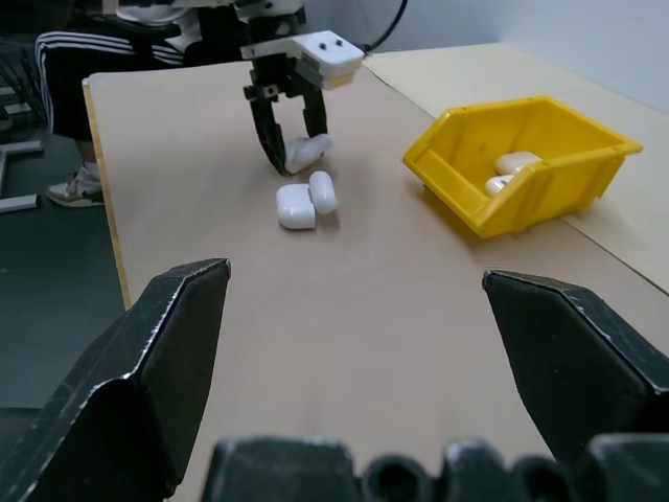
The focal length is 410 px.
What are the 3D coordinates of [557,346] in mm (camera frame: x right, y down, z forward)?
(41, 17, 73)

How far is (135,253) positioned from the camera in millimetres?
310

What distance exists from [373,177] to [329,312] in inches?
6.93

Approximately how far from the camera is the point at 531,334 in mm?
82

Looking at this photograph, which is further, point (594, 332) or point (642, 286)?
point (642, 286)

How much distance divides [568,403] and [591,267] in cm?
31.6

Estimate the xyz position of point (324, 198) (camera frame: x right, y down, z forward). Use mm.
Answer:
(-5, -44, 339)

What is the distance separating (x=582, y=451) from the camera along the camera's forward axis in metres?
0.07

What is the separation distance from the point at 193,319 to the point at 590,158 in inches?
13.97

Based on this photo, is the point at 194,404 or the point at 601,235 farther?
the point at 601,235

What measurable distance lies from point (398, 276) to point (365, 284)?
0.090ft

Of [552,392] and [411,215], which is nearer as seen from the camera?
[552,392]

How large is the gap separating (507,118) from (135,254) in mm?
362

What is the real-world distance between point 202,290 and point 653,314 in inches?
13.66

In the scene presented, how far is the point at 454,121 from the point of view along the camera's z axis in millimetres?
378

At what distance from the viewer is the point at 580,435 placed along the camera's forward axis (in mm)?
67

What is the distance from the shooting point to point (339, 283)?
0.997 feet

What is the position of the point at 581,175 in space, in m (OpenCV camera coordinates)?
(0.209, -0.064, 0.342)

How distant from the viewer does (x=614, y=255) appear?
348mm

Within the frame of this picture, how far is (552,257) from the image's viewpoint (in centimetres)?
34.1

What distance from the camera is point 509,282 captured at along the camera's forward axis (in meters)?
0.09
